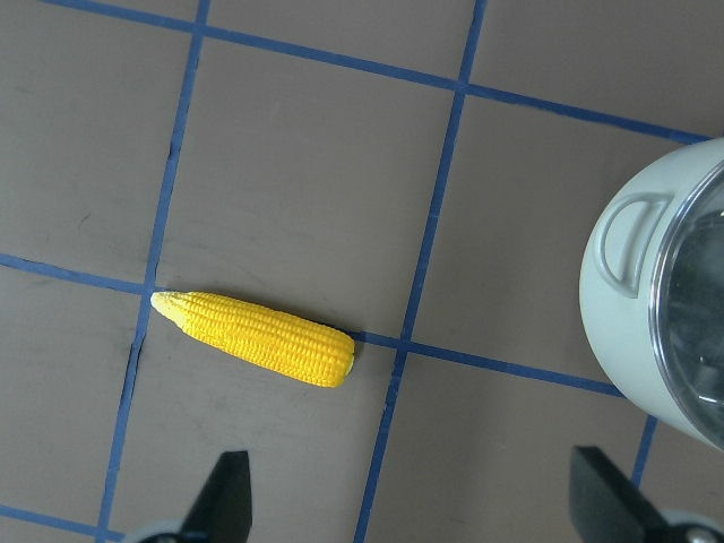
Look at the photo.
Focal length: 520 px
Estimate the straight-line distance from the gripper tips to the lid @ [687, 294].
37.7 centimetres.
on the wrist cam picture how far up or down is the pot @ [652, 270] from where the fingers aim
Up 3.9 centimetres.
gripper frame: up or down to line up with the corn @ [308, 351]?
Down.
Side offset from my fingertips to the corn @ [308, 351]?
Left 6.0 centimetres.
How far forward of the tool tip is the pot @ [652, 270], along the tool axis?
18.8 centimetres.
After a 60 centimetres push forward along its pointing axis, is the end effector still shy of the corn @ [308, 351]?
Nope.
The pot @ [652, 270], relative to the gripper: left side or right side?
Right.
